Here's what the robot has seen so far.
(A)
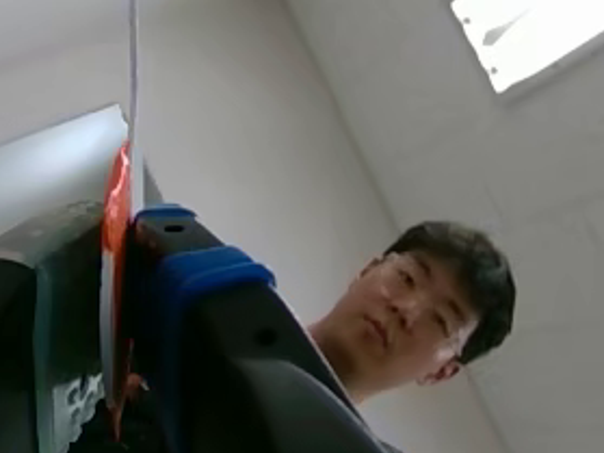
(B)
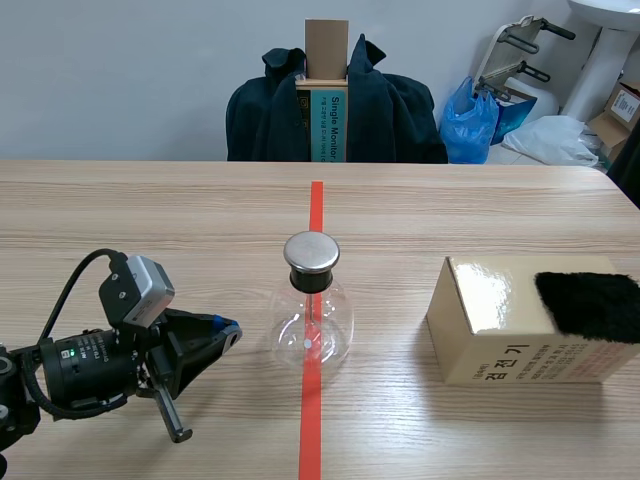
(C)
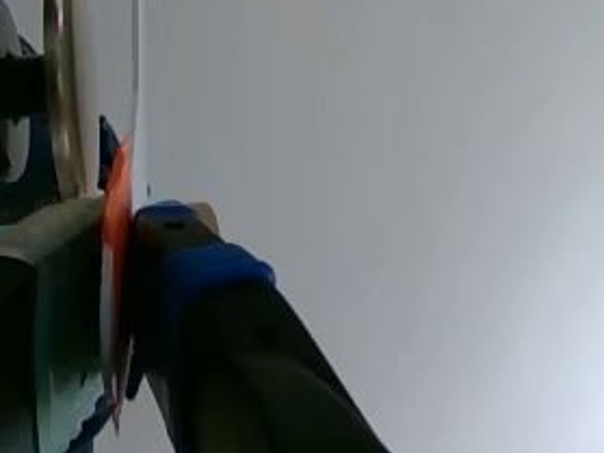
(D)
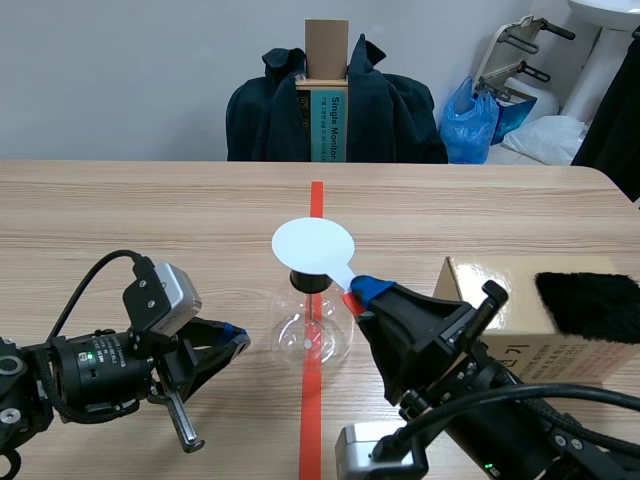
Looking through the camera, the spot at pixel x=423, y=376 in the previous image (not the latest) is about 1.5 m away.
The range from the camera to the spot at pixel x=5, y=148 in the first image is 2.4 m.
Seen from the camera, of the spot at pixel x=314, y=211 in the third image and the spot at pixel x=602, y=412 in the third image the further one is the spot at pixel x=602, y=412 in the third image.
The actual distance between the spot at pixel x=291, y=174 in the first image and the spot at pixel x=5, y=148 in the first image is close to 0.8 m.
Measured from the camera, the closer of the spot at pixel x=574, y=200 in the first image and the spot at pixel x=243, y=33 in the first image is the spot at pixel x=574, y=200 in the first image.
